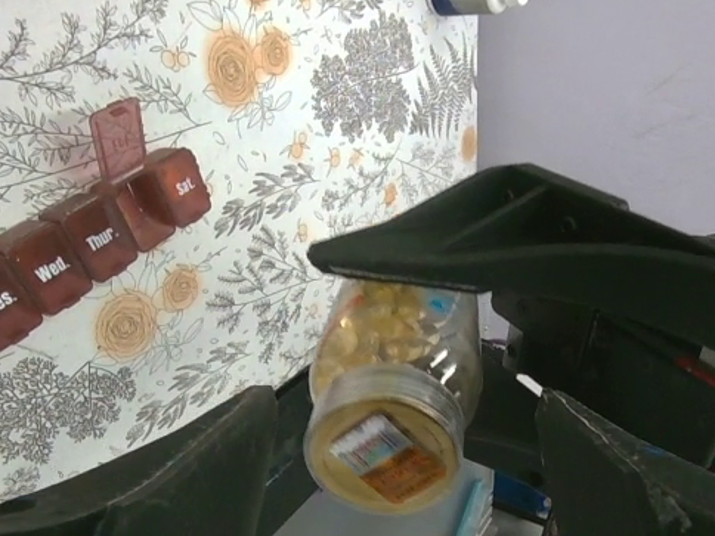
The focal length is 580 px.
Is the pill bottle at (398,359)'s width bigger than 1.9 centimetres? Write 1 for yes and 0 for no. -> 1
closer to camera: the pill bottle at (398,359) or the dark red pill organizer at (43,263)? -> the pill bottle
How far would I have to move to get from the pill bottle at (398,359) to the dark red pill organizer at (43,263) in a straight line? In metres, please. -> 0.206 metres
